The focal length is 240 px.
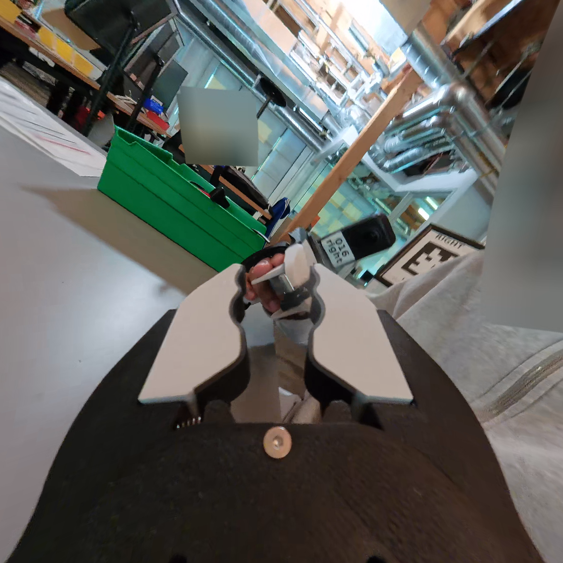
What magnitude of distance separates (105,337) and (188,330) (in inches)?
5.79

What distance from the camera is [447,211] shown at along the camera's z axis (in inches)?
109.21

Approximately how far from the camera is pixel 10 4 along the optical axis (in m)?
1.456

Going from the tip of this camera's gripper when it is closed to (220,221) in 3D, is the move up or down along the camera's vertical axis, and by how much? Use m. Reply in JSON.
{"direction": "up", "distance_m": 0.093}

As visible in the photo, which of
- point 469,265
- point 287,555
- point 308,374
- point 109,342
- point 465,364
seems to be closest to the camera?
point 287,555

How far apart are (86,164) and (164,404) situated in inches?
22.33

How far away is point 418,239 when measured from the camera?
89.6 centimetres

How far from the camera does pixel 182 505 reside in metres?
0.042

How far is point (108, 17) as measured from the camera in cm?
78.0

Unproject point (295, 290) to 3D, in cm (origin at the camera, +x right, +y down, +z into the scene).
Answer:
(0.9, 0.6, 16.3)

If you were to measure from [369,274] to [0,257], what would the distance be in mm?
4578

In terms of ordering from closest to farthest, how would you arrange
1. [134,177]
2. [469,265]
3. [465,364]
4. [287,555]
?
[287,555] < [465,364] < [469,265] < [134,177]

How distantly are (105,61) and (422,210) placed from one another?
596.5 cm

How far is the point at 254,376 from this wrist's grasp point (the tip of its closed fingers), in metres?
0.169

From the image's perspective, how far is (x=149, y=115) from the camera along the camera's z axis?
3.518m

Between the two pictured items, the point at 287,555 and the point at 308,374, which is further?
the point at 308,374

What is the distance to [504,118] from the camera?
82.70 inches

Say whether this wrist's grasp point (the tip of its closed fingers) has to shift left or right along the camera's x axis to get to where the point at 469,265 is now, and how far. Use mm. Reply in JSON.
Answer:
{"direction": "right", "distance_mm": 240}

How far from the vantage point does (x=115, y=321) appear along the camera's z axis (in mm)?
201

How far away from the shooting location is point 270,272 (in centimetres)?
20.8

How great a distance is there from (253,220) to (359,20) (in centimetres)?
272.8

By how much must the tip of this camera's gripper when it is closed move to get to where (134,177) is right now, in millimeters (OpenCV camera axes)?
(-234, -157, 234)

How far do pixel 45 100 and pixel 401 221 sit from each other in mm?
6185

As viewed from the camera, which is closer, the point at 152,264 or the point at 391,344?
the point at 391,344

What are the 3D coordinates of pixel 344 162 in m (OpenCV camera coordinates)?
(0.723, -1.366, 2.714)

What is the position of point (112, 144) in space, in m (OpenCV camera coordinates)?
(-0.258, -0.210, 0.361)

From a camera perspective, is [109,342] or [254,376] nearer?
[109,342]
